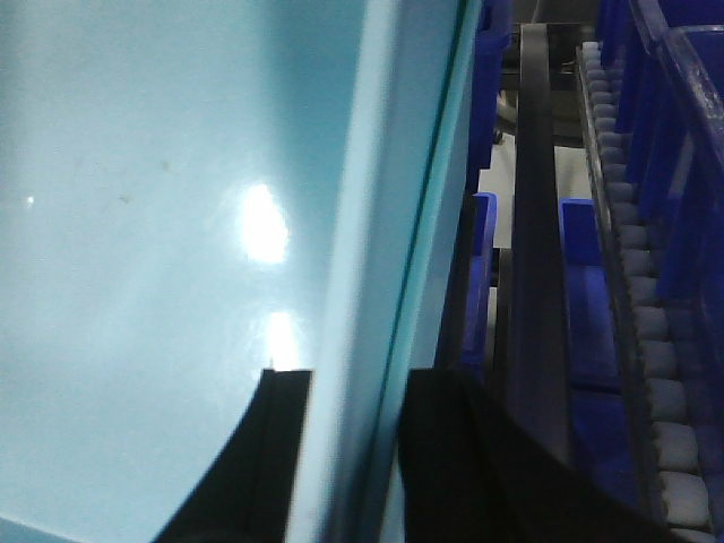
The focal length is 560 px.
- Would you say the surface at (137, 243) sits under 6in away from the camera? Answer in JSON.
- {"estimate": false}
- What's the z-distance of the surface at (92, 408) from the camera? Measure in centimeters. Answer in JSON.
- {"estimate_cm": 20.5}
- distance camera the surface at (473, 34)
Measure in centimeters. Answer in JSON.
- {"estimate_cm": 11.3}
